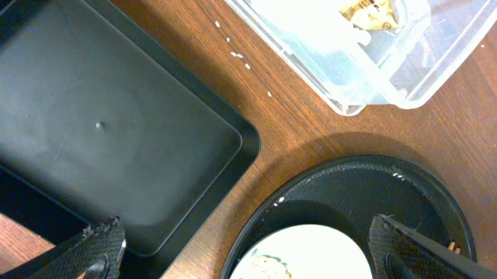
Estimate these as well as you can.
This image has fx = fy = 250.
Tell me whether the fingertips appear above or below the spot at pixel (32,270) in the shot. above
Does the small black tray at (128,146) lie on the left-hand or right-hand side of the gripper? left
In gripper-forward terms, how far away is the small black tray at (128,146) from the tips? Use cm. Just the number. 15.3
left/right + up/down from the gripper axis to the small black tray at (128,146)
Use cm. left by 12.1, down by 4.5
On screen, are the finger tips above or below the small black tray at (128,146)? below
